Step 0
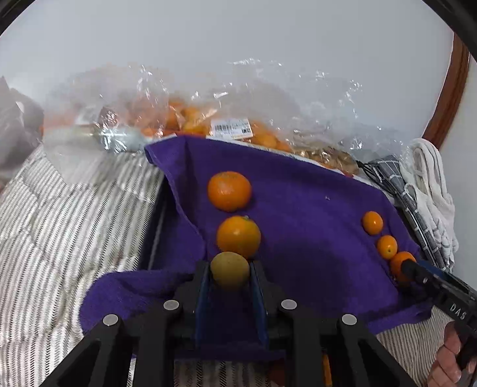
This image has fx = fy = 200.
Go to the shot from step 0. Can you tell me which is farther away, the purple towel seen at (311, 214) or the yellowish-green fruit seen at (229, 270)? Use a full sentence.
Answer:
In terms of distance to the camera, between the purple towel seen at (311, 214) and the yellowish-green fruit seen at (229, 270) the larger belongs to the purple towel.
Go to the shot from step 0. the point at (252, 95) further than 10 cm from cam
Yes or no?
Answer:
Yes.
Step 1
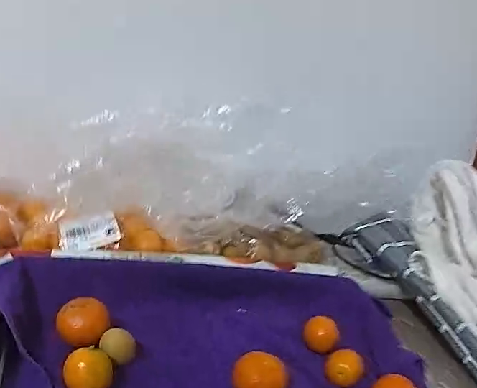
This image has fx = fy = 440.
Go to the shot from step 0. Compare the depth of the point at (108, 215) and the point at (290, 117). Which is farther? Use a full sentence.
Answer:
Between the point at (108, 215) and the point at (290, 117), the more distant from the lens is the point at (290, 117).
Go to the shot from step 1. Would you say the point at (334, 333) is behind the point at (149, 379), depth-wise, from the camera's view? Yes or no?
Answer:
Yes.
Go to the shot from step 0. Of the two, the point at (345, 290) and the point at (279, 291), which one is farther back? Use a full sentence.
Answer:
In terms of distance to the camera, between the point at (345, 290) and the point at (279, 291) the larger belongs to the point at (345, 290).
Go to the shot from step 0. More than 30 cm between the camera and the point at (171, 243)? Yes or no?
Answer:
No.
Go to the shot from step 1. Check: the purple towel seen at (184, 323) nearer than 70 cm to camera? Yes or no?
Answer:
Yes.
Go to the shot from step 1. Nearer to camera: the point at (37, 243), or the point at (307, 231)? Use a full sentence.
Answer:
Comparing the point at (37, 243) with the point at (307, 231), the nearer to the camera is the point at (37, 243).
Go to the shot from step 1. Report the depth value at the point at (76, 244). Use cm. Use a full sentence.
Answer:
The distance from the camera to the point at (76, 244) is 40.6 cm.
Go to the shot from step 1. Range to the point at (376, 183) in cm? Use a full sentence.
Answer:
In camera coordinates, the point at (376, 183) has a depth of 50.4 cm.
